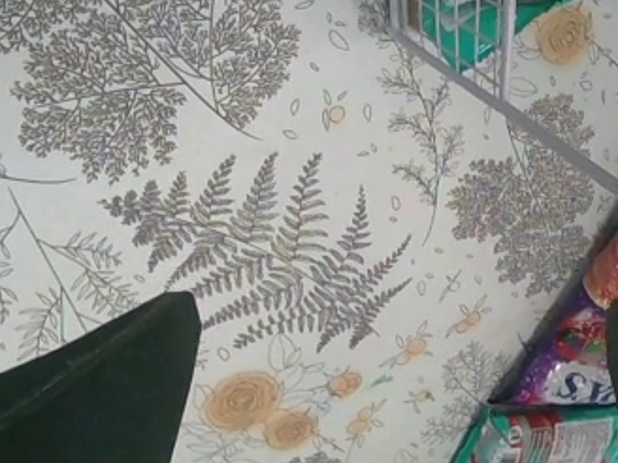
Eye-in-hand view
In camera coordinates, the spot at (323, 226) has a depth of 34.1 cm.
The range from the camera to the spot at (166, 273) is 32.5 cm.
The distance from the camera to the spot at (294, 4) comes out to 28.0 cm.
